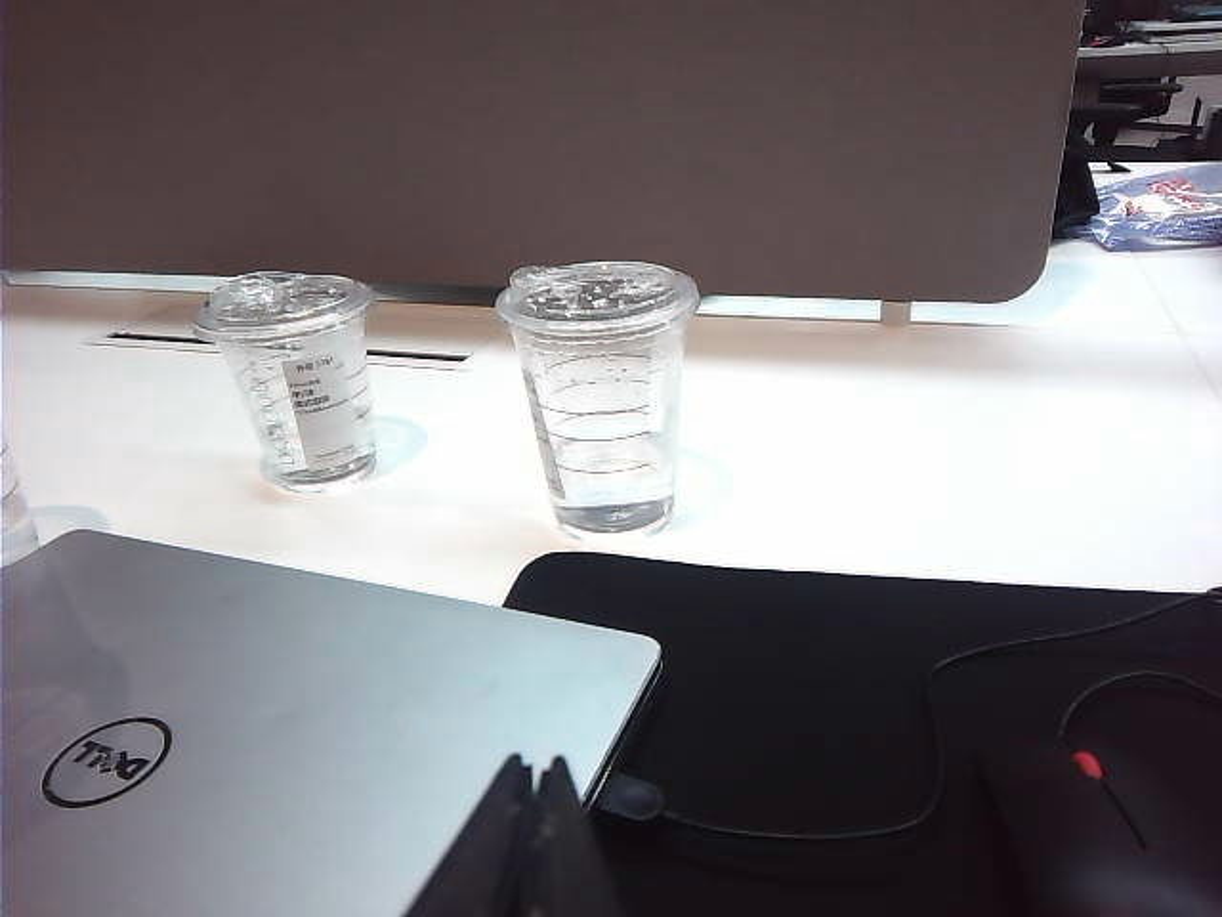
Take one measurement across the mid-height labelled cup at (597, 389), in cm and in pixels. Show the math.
Real size ≈ 13.1 cm
Edges: (597, 262), (597, 530)
Apparent size = 530 − 262 = 268 px
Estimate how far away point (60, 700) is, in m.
0.322
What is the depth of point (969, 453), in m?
0.497
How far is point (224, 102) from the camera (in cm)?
75.5
